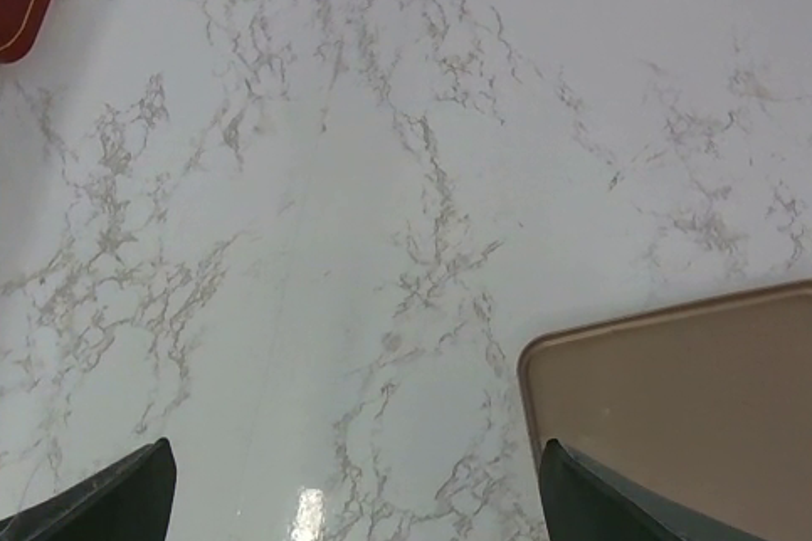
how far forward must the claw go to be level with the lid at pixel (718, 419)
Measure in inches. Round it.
5 in ahead.
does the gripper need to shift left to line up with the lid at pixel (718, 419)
No.
